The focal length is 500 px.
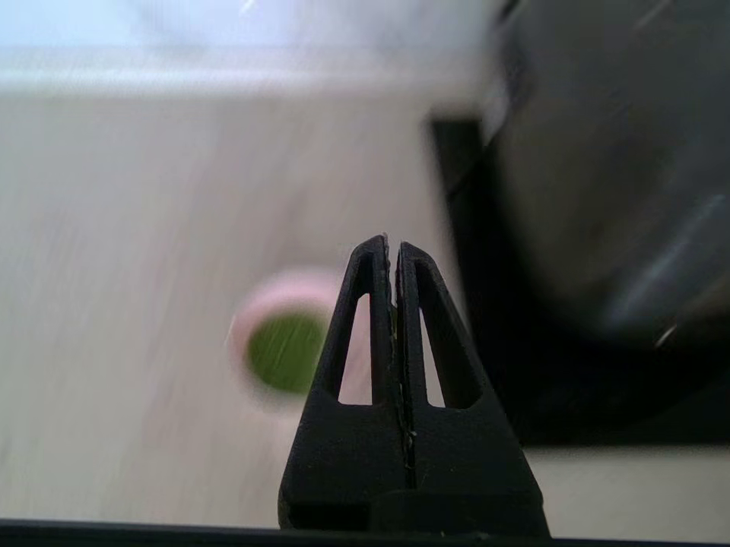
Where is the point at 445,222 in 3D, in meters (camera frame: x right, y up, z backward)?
(0.087, 0.056, -0.553)

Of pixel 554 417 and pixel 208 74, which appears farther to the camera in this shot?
pixel 208 74

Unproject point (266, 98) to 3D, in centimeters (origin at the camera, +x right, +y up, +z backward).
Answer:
(-13.3, 23.5, -66.0)

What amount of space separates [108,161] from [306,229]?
0.869 feet

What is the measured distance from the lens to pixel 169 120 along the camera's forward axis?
0.636 metres

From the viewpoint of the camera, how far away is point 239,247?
20.31 inches

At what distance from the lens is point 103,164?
578mm

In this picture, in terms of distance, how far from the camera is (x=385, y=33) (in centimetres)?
61.4

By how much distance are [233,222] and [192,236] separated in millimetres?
47

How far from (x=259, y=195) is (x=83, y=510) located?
35.2 cm

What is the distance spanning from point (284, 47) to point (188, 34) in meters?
0.117

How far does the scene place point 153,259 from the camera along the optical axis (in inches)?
19.59

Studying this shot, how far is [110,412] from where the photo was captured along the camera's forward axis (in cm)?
40.0

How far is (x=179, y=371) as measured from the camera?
16.80 inches

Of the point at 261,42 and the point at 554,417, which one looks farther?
the point at 261,42

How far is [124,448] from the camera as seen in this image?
383mm

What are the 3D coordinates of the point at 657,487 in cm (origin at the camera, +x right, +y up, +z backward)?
(22.7, -16.7, -39.4)

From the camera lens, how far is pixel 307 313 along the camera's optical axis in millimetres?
451

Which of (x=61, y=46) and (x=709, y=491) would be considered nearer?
(x=709, y=491)

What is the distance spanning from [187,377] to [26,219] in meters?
0.278

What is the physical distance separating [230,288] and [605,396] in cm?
35.5
